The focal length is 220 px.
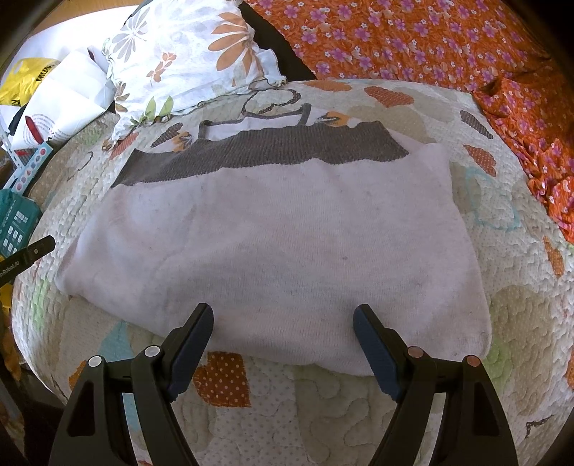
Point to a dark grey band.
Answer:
(258, 154)

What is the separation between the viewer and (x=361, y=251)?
13.3cm

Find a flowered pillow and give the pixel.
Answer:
(187, 50)

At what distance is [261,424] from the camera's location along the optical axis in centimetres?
10.2

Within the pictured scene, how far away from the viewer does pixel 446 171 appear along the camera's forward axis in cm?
16.0

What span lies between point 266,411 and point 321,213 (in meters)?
0.137

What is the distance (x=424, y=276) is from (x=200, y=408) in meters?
0.167

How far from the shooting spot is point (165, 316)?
0.122 meters

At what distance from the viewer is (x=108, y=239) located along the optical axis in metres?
0.166

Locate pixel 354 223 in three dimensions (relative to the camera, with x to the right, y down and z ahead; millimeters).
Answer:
(49, -16, 145)

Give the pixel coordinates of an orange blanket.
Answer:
(465, 47)

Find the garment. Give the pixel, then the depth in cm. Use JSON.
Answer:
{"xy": [273, 243], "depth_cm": 14.0}

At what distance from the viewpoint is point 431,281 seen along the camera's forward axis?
113mm

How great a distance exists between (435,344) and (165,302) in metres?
0.167

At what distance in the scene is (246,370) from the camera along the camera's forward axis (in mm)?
123

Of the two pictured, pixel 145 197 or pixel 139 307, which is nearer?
pixel 139 307

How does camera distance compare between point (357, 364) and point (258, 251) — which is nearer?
point (357, 364)

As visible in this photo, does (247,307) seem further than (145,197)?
No

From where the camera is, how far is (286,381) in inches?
4.59

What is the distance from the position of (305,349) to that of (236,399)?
0.058 meters

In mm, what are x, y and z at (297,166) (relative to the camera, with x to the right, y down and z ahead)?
(13, -71, 185)
